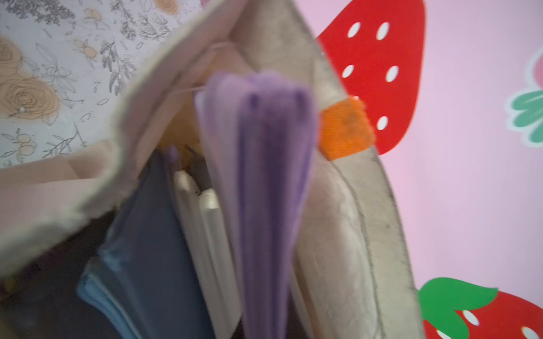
Query: What depth does the camera see the surface at [379, 37] at? Answer in a sentence.
Result: That's 21.1 centimeters.
Query: Which one is closer up, the surface at [335, 264] or the surface at [388, 80]? Tell me briefly.
Result: The surface at [335, 264], by the look of it.
Query: Camera-to-surface at [482, 184] range? Tell me briefly.
Result: 18.1 centimeters.
Query: Give me the direct distance from the surface at [482, 184] to the surface at [443, 128]. Answer in a sentence.
Result: I'd say 6.0 centimeters.
Query: If I'm looking through this camera, how far away is the surface at [68, 39]? Tell me briefly.
Result: 20.9 centimeters or so.
Query: Guess how far the surface at [303, 65] is from the lens. Tell me briefly.
Result: Looks like 8.5 centimeters.
Query: I want to know how far the surface at [443, 128] is from the camera. Tell me briefly.
Result: 19.1 centimeters.
